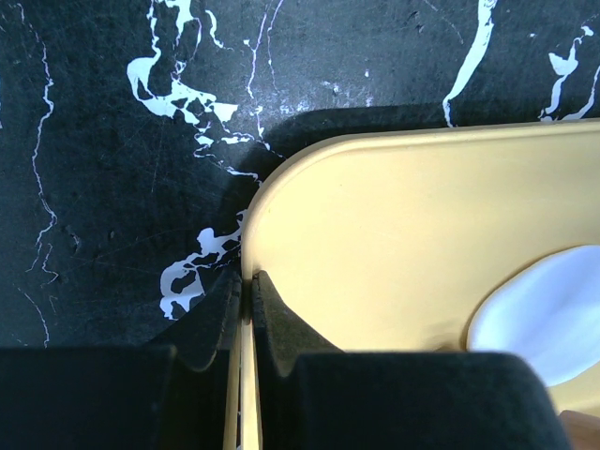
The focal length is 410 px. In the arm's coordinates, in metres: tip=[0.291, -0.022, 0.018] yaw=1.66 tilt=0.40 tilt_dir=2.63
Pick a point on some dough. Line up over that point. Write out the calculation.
Dough: at (556, 309)
Spot straight below the gripper: (245, 277)
Error right in the image ≈ 0.150 m
Error up in the image ≈ -0.041 m
Image right, in the arm's axes = (cos(yaw), sin(yaw)) = (cos(1.66), sin(1.66)) = (-0.089, 0.996)
Image up, in the arm's axes = (-sin(yaw), cos(yaw)) = (-0.996, -0.089)
Move = error right × image right + error up × image up = 0.150 × (-0.089, 0.996) + (-0.041) × (-0.996, -0.089) = (0.027, 0.153) m
New position = tip + move = (0.291, -0.022) + (0.027, 0.153) = (0.318, 0.131) m
Length of the move = √(0.027² + 0.153²) = 0.155 m
Already lined up (within 0.02 m)? 0.155 ≥ 0.02, so no
